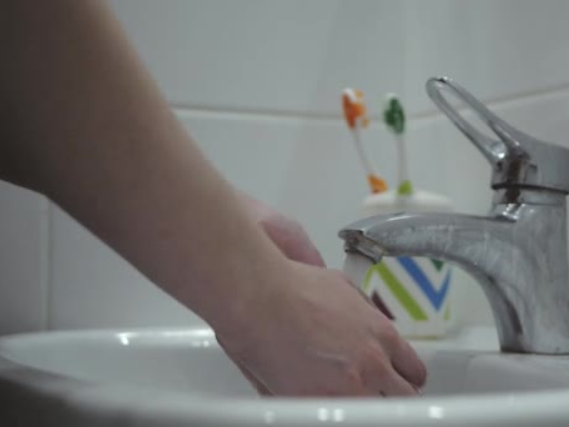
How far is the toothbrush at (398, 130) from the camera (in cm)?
72.3
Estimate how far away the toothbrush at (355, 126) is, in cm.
75.9
